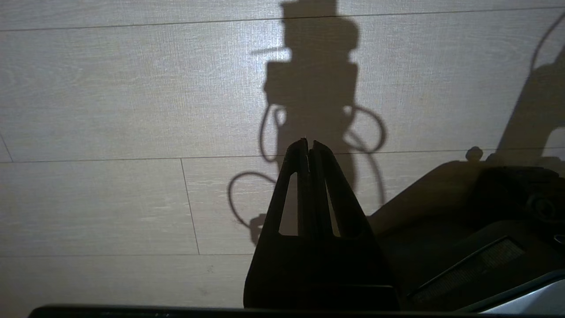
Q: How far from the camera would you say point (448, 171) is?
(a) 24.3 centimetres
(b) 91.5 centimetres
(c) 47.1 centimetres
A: c
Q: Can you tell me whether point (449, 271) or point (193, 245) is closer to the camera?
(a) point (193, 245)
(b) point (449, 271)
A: b
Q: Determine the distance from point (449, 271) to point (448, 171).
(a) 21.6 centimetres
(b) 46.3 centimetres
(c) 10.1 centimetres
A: a
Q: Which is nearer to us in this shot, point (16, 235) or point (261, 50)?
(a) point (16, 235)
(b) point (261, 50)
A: b
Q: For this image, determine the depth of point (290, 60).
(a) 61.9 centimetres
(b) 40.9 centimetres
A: b
